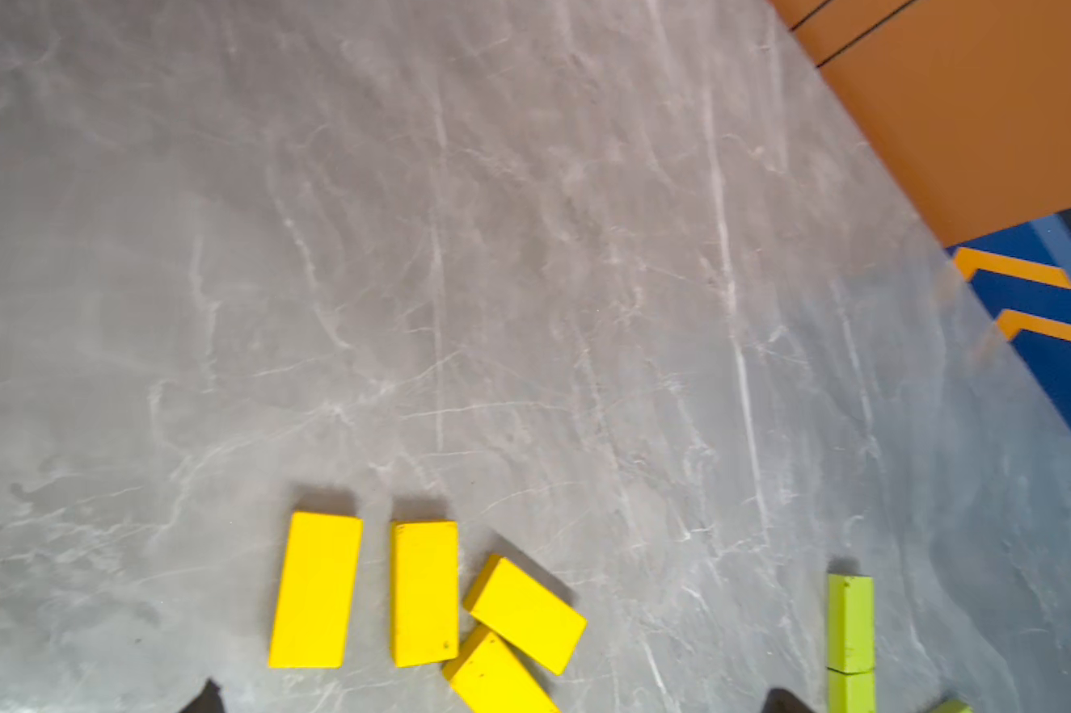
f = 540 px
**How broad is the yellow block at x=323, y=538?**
Approx. 2.9 cm

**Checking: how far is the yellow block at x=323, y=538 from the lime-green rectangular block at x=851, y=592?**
Approx. 35.5 cm

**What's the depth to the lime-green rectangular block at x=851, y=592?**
Approx. 37.5 cm

